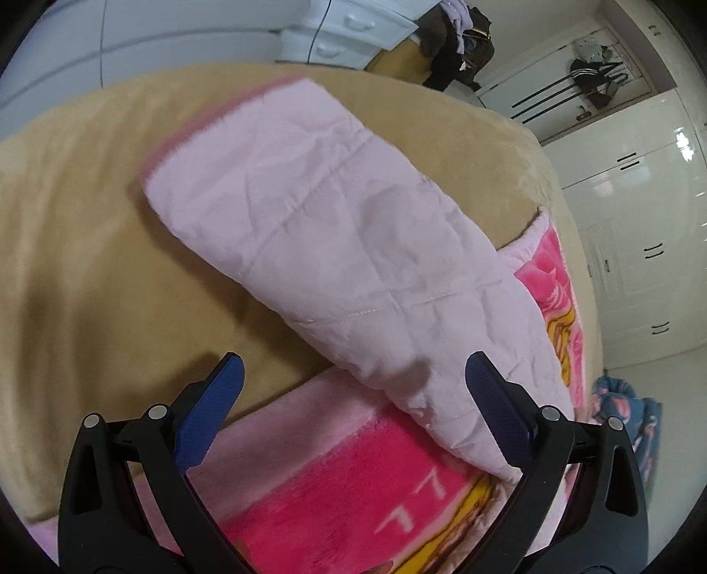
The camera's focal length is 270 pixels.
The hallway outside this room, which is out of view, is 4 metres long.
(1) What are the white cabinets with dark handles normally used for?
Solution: They are normally used for storing things such as clothes and household items.
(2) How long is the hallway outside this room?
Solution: 4 metres
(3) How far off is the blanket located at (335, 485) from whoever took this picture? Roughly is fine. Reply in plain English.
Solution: It's about 0.12 m away.
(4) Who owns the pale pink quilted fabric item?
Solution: The photo can't tell us that.
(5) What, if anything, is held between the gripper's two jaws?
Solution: The jaws are open and don't appear to be gripping anything.
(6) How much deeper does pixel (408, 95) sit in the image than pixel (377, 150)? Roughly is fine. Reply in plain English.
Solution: 0.12 m more distance.
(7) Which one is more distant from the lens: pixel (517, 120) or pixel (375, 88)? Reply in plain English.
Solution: Pixel (517, 120) is farther.
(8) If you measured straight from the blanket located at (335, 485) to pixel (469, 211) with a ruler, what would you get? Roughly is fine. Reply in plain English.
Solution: approx 0.30 m
